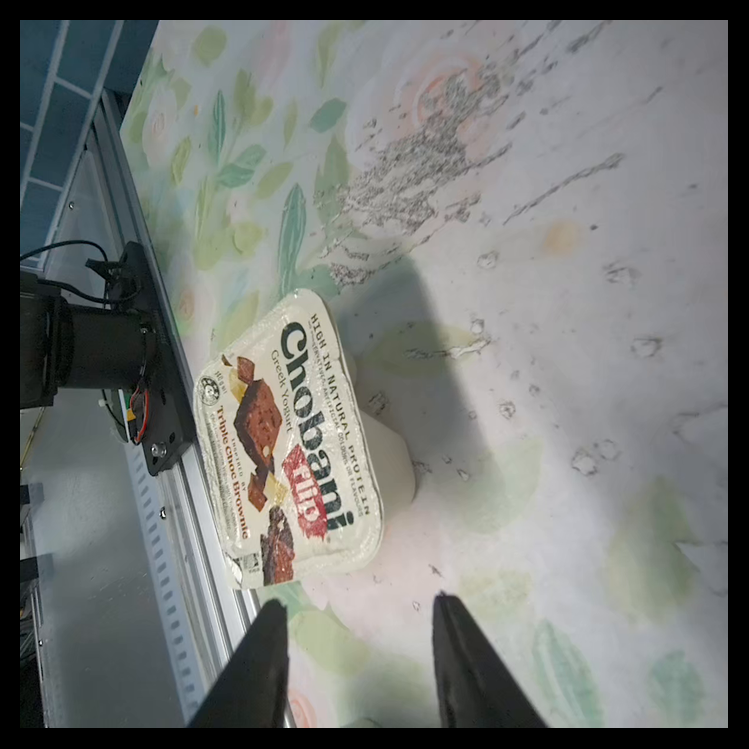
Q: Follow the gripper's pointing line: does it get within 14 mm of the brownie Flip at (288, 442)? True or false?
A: false
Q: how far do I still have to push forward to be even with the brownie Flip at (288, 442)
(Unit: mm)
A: 82
